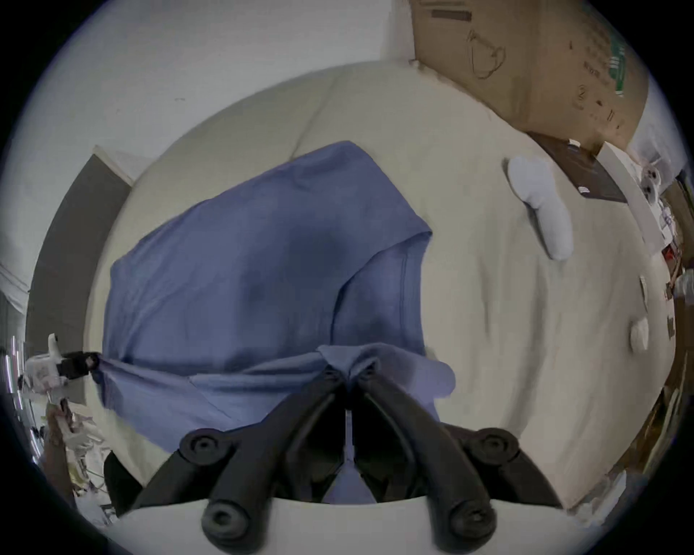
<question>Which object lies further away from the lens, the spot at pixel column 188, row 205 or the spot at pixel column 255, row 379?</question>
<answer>spot at pixel column 188, row 205</answer>
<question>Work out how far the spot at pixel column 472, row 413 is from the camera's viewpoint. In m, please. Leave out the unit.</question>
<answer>0.116</answer>
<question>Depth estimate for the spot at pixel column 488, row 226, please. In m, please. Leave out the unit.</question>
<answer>0.166</answer>
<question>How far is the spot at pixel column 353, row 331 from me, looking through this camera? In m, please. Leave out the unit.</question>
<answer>0.156</answer>
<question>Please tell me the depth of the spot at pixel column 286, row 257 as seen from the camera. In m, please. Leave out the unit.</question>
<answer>0.193</answer>
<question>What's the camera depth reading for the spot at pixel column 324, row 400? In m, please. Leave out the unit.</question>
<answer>0.070</answer>
